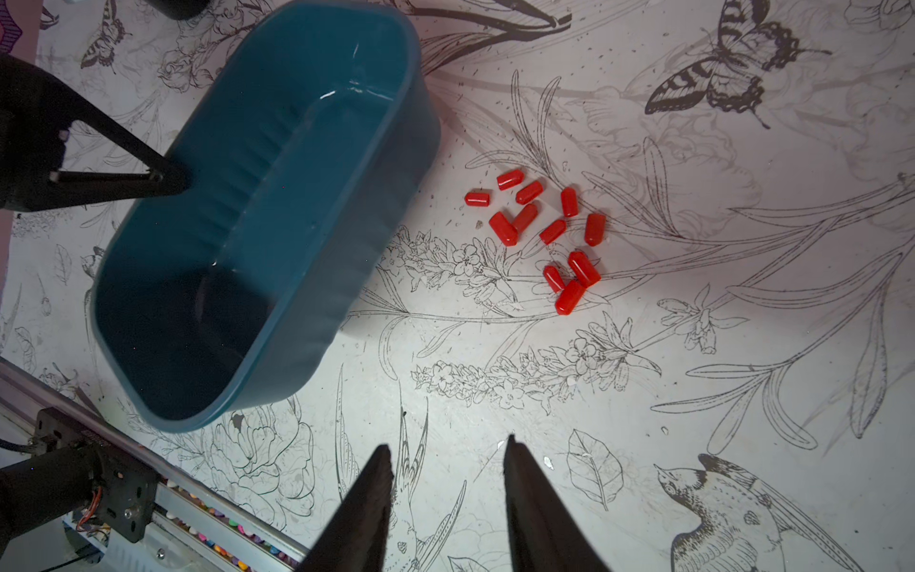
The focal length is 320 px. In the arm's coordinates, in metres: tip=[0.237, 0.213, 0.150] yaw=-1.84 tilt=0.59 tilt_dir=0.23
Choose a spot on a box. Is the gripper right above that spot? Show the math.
Box: pixel (277, 198)
Going straight down, the gripper lands at: (511, 365)
Gap right in the picture: about -0.186 m
Gap up in the picture: about 0.120 m
Picture right, in the arm's axes = (cos(yaw), sin(yaw)) = (cos(-1.84), sin(-1.84)) = (-0.266, -0.964)
Picture up, in the arm's axes = (-sin(yaw), cos(yaw)) = (0.964, -0.266)
Move = gap right * picture right + gap up * picture up = -0.186 * (-0.266, -0.964) + 0.120 * (0.964, -0.266) = (0.165, 0.147) m
Goal = tip + move = (0.237, 0.213) + (0.165, 0.147) = (0.402, 0.360) m
Length of the move = sqrt(0.165^2 + 0.147^2) = 0.221 m
Lined up (within 0.02 m)? 0.221 >= 0.02, so no
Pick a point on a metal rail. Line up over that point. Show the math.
Metal rail: pixel (163, 495)
Going straight down, the gripper lands at: (511, 365)
Gap right in the picture: about -0.359 m
Gap up in the picture: about -0.149 m
Picture right, in the arm's axes = (cos(yaw), sin(yaw)) = (cos(-1.84), sin(-1.84)) = (-0.266, -0.964)
Picture up, in the arm's axes = (-sin(yaw), cos(yaw)) = (0.964, -0.266)
Move = gap right * picture right + gap up * picture up = -0.359 * (-0.266, -0.964) + (-0.149) * (0.964, -0.266) = (-0.048, 0.386) m
Goal = tip + move = (0.237, 0.213) + (-0.048, 0.386) = (0.189, 0.599) m
Length of the move = sqrt((-0.048)^2 + 0.386^2) = 0.389 m
Lined up before moving (within 0.02 m)? 0.389 >= 0.02, so no
